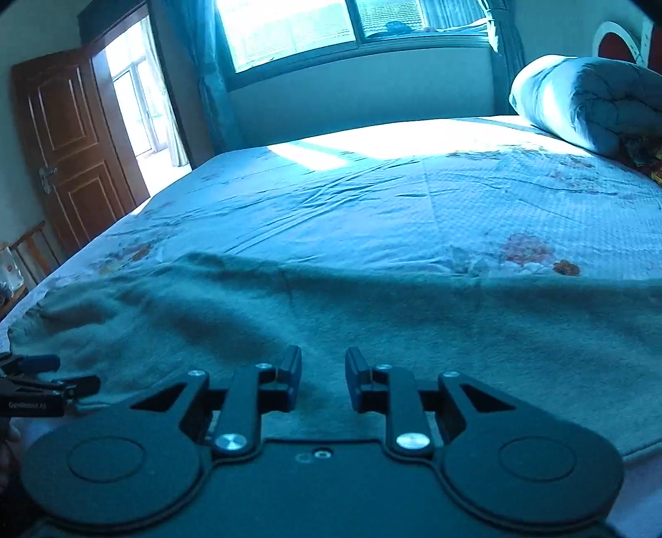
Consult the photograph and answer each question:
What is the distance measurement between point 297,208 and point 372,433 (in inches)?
15.45

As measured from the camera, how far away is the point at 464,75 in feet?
4.282

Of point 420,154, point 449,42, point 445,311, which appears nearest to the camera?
point 445,311

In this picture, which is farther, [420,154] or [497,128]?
[497,128]

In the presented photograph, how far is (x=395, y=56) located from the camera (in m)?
1.332

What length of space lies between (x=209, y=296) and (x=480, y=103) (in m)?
1.793

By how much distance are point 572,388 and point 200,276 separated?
14.01 inches

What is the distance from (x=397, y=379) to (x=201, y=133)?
2.073 meters

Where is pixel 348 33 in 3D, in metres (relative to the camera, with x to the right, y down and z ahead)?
(0.143, -1.522, 1.426)

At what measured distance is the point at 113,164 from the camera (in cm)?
195.7

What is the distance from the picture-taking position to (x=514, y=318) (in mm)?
195

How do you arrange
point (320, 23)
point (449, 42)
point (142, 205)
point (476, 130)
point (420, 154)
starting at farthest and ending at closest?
1. point (320, 23)
2. point (449, 42)
3. point (142, 205)
4. point (476, 130)
5. point (420, 154)

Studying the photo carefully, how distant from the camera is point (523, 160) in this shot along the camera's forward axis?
474 mm

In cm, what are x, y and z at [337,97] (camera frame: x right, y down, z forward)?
(7.1, -104.0, 151.3)

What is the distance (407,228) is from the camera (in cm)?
34.2

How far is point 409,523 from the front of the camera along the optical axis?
0.036 meters

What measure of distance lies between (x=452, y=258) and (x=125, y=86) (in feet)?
15.740

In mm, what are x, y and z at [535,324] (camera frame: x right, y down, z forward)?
(154, 30, 185)

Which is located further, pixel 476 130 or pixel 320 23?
pixel 320 23

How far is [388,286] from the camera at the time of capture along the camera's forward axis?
246mm

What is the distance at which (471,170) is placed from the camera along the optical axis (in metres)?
0.461

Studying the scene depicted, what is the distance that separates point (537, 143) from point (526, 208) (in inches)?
17.68

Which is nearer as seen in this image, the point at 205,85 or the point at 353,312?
the point at 353,312
